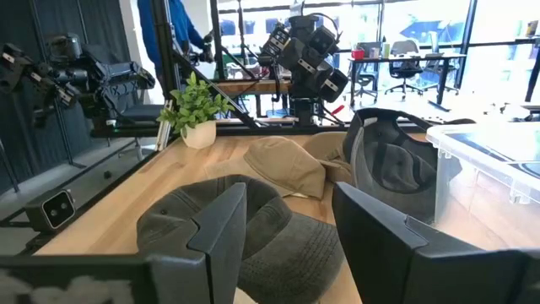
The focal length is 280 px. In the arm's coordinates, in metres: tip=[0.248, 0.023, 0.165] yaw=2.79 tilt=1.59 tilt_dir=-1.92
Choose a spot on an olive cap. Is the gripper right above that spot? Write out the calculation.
Olive cap: pixel (253, 241)
Going straight down, the gripper lands: below the picture
Error right in the picture ≈ -0.039 m
Error up in the picture ≈ 0.153 m
Picture right, in the arm's axes = (cos(yaw), sin(yaw)) = (cos(2.79), sin(2.79)) = (-0.939, 0.344)
Picture up, in the arm's axes = (-sin(yaw), cos(yaw)) = (-0.344, -0.939)
Move = error right · picture right + error up · picture up = -0.039 · (-0.939, 0.344) + 0.153 · (-0.344, -0.939) = (-0.016, -0.157) m
Goal = tip + move = (0.248, 0.023) + (-0.016, -0.157) = (0.232, -0.134) m
Distance to move = √((-0.016)² + (-0.157)²) = 0.158 m
Lined up (within 0.02 m)? 0.158 ≥ 0.02, so no
